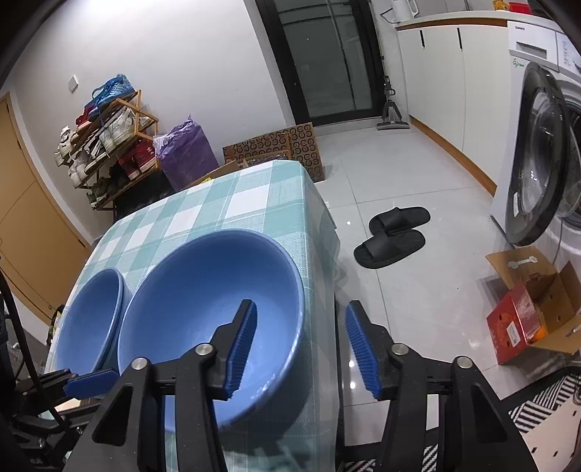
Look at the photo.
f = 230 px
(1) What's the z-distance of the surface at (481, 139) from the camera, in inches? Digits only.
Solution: 28.5
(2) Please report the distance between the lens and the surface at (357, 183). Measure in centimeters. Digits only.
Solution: 111.8
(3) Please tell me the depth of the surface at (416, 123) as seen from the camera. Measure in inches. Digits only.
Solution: 56.4
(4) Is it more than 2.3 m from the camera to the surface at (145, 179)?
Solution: No
